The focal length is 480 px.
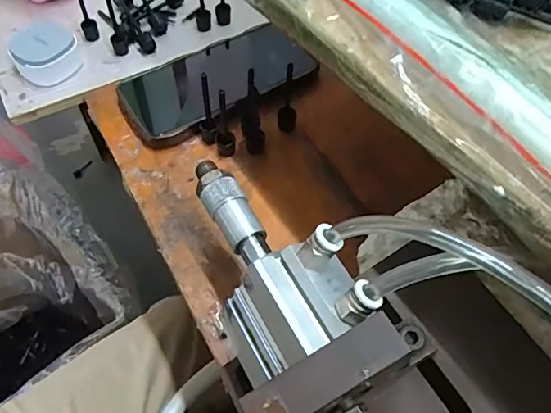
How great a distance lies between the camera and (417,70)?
0.719ft

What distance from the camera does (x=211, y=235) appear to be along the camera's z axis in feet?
1.116

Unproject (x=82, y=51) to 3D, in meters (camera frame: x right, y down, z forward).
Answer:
(-0.181, -0.145, 0.444)

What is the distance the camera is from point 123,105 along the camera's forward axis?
40.1 centimetres

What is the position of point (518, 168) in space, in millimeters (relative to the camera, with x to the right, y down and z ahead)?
(93, -14, 191)

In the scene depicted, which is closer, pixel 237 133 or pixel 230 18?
pixel 237 133

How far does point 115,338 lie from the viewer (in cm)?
49.7

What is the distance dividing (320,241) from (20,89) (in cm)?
33.9

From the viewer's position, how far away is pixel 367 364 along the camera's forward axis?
0.625 ft

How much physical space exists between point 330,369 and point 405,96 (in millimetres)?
121

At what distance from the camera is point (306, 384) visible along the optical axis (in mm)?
192

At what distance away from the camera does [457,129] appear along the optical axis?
20.5 centimetres

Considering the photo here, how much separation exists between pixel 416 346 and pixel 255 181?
18.5 cm

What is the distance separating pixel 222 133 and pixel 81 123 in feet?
3.966

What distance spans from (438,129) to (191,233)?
0.193m

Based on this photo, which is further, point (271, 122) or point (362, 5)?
point (271, 122)

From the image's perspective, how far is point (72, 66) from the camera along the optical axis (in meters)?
0.436

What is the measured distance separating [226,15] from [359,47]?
10.82 inches

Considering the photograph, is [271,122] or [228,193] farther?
[271,122]

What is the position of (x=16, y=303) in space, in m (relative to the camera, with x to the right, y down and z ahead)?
(-0.475, 0.178, 0.851)

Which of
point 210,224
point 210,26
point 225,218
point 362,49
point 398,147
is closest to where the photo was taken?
point 362,49

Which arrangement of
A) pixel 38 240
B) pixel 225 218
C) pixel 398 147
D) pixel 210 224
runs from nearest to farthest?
1. pixel 225 218
2. pixel 210 224
3. pixel 398 147
4. pixel 38 240

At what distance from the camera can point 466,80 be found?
0.676 feet
